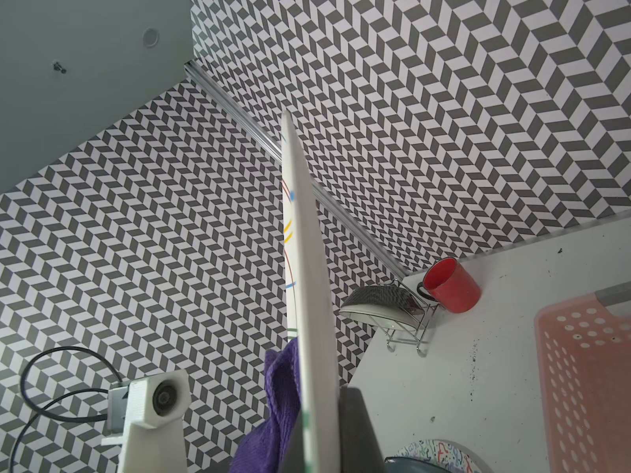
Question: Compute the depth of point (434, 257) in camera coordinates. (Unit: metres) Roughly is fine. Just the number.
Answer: 0.77

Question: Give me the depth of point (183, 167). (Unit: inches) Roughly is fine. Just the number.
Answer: 30

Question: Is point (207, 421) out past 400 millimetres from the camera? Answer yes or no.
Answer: Yes

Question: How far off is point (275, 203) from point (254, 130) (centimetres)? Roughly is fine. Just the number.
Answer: 22

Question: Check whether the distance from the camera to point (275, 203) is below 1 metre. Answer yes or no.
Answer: Yes

